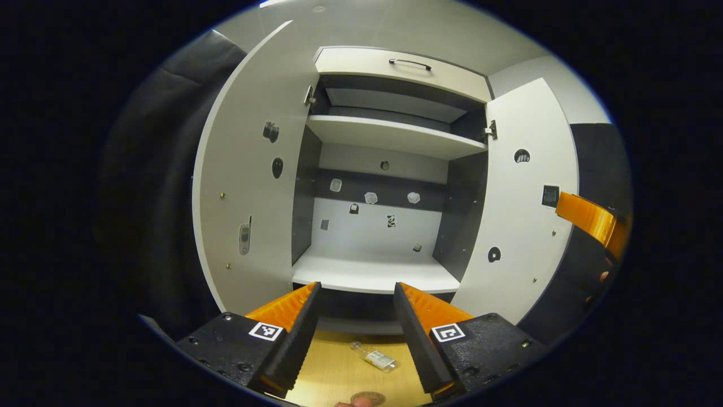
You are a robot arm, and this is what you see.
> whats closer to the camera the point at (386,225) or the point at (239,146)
The point at (239,146)
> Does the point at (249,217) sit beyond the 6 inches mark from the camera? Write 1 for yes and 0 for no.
1
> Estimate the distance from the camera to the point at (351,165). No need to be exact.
~24 inches
